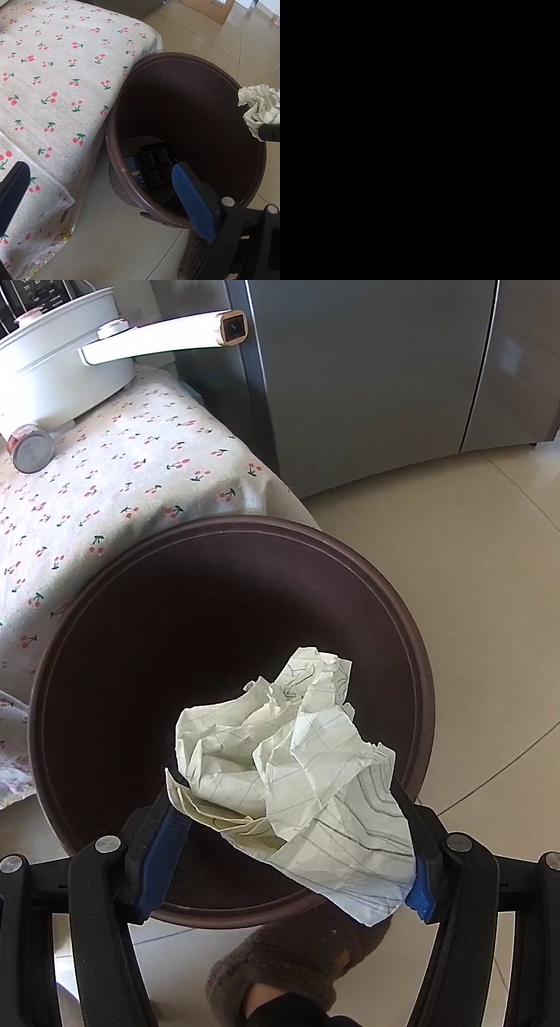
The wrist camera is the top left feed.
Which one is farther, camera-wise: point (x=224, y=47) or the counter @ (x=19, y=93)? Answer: Point (x=224, y=47)
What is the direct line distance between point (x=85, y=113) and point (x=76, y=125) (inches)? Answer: Roughly 0.6 inches
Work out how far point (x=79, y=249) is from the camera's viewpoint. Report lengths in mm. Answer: Roughly 372 millimetres
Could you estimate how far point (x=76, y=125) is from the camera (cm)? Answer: Roughly 15.8 centimetres
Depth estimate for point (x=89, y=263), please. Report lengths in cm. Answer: Roughly 36.6 centimetres
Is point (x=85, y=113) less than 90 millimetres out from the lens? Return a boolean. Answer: False
